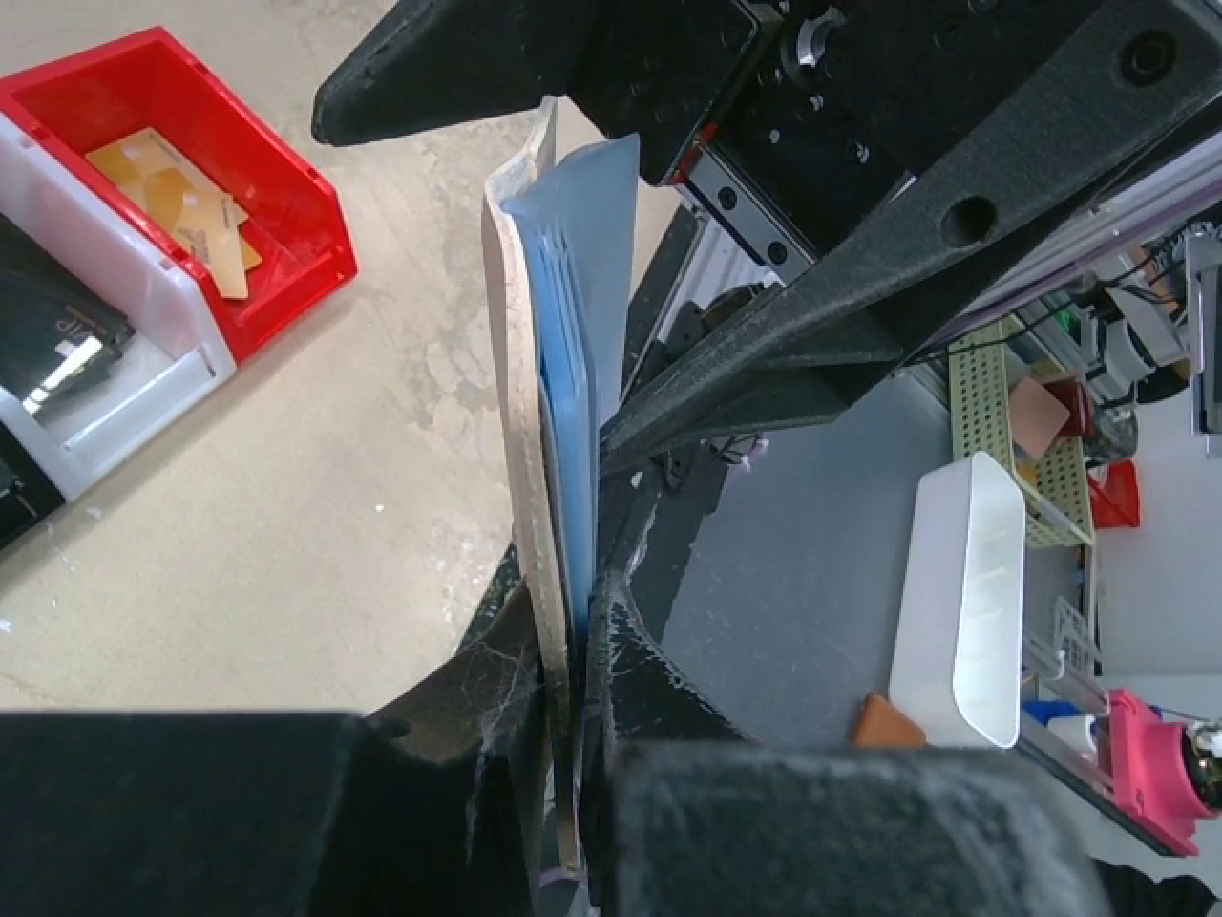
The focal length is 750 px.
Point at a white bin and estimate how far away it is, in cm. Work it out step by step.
Pixel: (957, 667)
Endpoints: (904, 597), (1023, 601)
Apparent span = sqrt((1023 - 904)^2 + (601 - 597)^2) = 119 px
Actual span ≈ 12.7 cm
Distance = focal length * actual span / apparent span = 750 * 12.7 / 119 = 80.0 cm
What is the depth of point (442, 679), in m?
0.093
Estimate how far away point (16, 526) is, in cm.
37.2
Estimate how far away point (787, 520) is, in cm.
75.8
